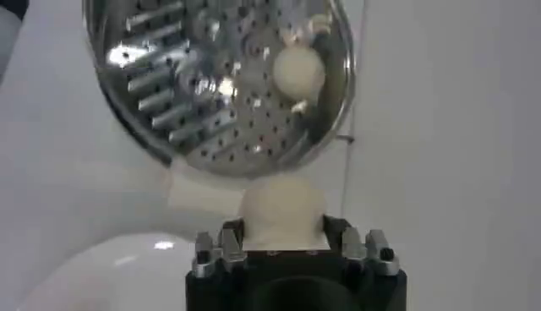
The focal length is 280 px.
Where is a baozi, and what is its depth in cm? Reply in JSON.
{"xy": [297, 70], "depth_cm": 35.5}
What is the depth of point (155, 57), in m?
0.315
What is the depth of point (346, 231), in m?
0.163
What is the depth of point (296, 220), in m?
0.180
